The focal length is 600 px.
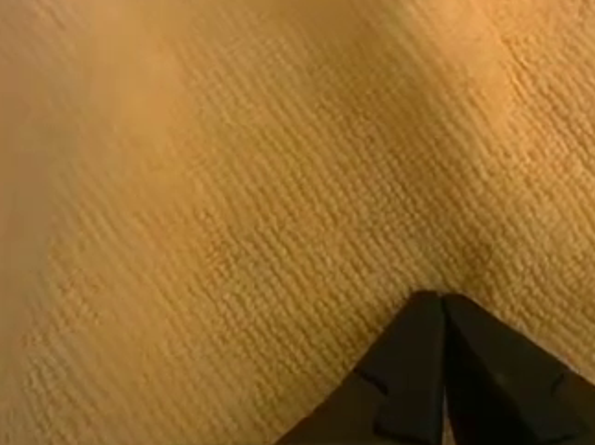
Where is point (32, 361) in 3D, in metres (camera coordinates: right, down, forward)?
(-0.042, 0.022, 0.105)

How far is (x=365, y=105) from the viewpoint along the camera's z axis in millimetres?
103

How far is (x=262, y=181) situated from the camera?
0.344 ft

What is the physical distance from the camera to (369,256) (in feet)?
0.331

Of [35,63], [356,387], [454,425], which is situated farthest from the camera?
[35,63]

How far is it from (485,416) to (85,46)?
89mm

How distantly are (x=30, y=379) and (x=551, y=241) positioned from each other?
0.288 ft

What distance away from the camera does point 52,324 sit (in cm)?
10.5

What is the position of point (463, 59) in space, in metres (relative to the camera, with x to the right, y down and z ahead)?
(0.028, -0.028, 0.100)

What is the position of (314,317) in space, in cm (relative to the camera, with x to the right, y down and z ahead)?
(0.3, 1.6, 10.1)

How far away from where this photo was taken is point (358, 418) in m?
0.062

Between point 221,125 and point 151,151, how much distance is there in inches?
0.49

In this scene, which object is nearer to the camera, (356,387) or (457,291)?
(356,387)

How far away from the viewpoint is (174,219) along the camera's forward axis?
10.5 cm

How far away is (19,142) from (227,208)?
3.6 cm

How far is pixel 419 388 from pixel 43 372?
0.214ft

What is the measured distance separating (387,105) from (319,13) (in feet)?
0.068

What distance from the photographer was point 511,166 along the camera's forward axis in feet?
0.317

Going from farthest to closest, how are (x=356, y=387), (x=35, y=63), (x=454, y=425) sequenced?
(x=35, y=63)
(x=454, y=425)
(x=356, y=387)

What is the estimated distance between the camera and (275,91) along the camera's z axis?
0.349ft

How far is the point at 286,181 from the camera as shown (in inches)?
4.11

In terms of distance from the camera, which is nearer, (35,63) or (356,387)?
(356,387)

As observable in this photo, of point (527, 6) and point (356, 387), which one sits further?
point (527, 6)
